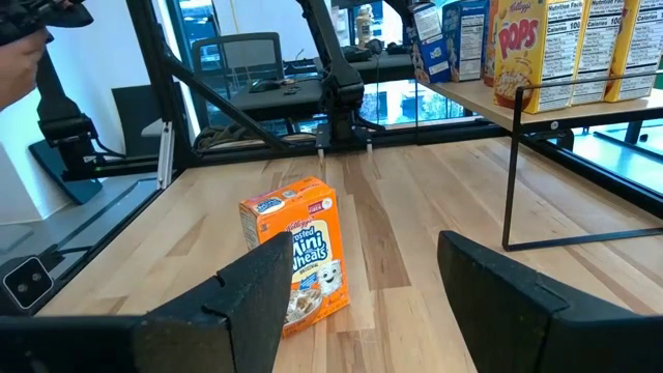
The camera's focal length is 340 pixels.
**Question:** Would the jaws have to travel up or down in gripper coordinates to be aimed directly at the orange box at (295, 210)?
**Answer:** Shift down.

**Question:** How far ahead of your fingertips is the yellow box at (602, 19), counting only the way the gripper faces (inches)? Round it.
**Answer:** The yellow box at (602, 19) is 10 in ahead.

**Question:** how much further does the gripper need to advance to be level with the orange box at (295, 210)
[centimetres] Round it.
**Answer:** Close to 15 cm.

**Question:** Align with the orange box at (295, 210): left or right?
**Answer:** Pretty sure it's left.

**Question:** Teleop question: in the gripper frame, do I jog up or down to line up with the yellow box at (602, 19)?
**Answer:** Go up.

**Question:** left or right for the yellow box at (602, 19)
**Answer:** I'm going with right.

